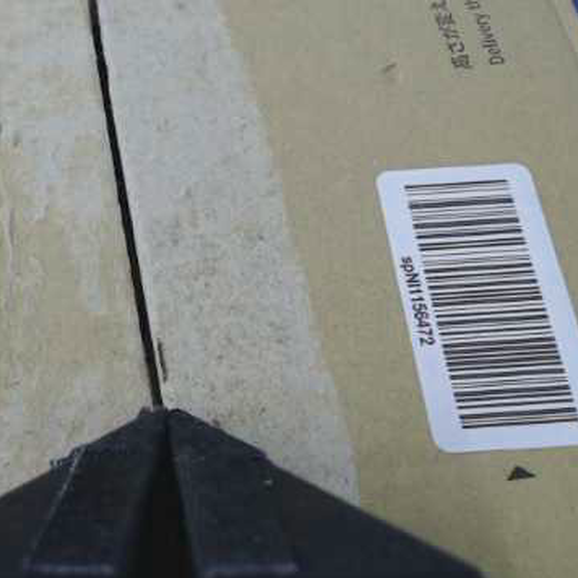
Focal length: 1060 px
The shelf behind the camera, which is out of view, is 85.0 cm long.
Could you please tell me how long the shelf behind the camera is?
The shelf behind the camera is 85.0 cm long.
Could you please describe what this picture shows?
The picture shows a close-up of a worn brown cardboard surface with a dark gap running down it, a white barcode label on the right, and black gripper fingers at the bottom.
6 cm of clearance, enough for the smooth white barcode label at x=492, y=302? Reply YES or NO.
YES
